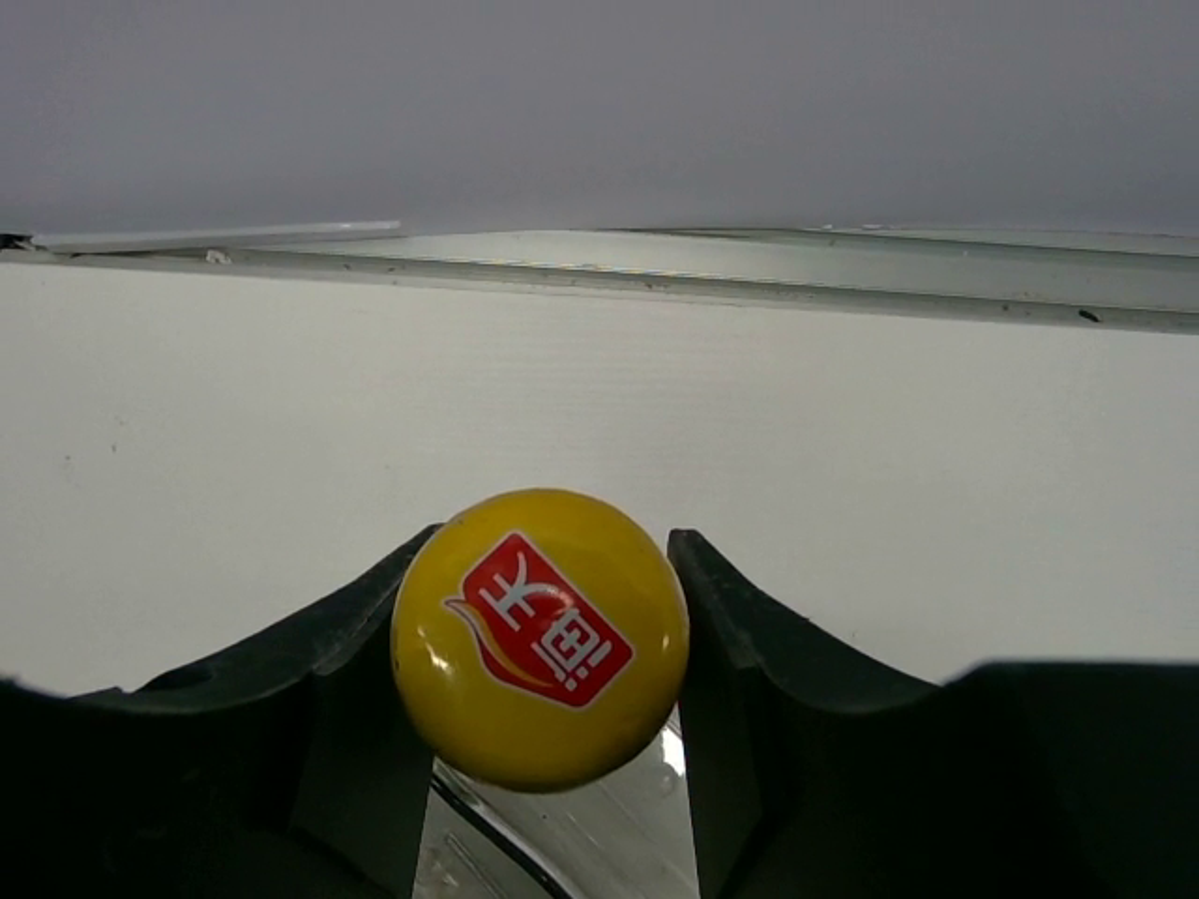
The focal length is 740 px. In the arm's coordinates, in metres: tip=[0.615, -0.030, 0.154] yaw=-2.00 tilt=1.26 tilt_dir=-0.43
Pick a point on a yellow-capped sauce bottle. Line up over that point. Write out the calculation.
Yellow-capped sauce bottle: at (540, 637)
Spot straight below the gripper: (573, 635)
Error right in the picture ~ -0.001 m
Error up in the picture ~ -0.027 m
Picture right, in the arm's axes = (cos(yaw), sin(yaw)) = (cos(-2.00), sin(-2.00)) = (-0.416, -0.909)
Picture up, in the arm's axes = (-sin(yaw), cos(yaw)) = (0.909, -0.416)
Move = error right * picture right + error up * picture up = -0.001 * (-0.416, -0.909) + (-0.027) * (0.909, -0.416) = (-0.024, 0.012) m
Target = tip + move = (0.615, -0.030) + (-0.024, 0.012) = (0.591, -0.018) m
Distance to move = sqrt((-0.024)**2 + 0.012**2) = 0.027 m
Lined up to begin with (within 0.02 m)? 0.027 >= 0.02, so no
